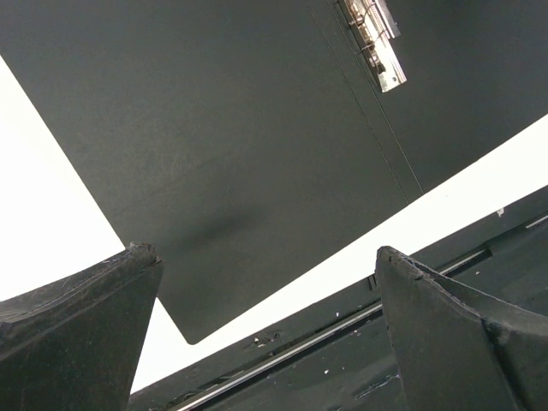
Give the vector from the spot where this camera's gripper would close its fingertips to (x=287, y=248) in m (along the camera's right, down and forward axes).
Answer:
(0.015, 0.019, 0.176)

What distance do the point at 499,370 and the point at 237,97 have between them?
28.3cm

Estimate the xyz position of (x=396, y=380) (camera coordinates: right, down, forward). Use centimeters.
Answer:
(12.0, 17.1, 35.5)

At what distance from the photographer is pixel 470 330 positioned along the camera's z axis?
75 millimetres

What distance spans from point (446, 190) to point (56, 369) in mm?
360

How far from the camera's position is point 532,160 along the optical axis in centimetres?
38.6

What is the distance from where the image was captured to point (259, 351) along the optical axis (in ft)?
1.069

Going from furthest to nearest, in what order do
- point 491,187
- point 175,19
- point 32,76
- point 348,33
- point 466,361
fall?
1. point 491,187
2. point 348,33
3. point 175,19
4. point 32,76
5. point 466,361

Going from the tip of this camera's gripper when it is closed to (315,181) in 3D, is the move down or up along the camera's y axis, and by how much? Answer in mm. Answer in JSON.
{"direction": "up", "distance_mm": 40}

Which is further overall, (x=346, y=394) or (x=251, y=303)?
(x=346, y=394)

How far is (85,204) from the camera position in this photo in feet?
0.939

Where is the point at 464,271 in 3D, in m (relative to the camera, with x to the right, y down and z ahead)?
(0.194, 0.067, 0.372)

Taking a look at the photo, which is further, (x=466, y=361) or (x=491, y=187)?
(x=491, y=187)

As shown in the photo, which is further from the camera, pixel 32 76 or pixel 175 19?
pixel 175 19

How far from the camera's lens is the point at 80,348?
9.1 cm

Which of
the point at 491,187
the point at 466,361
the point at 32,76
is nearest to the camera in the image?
the point at 466,361

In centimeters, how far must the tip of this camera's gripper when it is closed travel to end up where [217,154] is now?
17.6

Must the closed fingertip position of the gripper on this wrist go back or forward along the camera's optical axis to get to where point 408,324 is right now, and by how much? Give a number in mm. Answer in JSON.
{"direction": "back", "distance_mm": 38}

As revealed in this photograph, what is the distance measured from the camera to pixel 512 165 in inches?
14.97

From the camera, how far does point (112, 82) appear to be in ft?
0.945

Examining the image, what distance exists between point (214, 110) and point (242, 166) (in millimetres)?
51

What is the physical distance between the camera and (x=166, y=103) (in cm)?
29.8

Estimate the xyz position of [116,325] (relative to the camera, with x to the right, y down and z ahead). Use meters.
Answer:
(-0.048, 0.036, 0.112)

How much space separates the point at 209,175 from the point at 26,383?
9.55 inches

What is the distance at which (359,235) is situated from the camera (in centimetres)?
34.1

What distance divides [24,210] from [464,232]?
15.45 inches
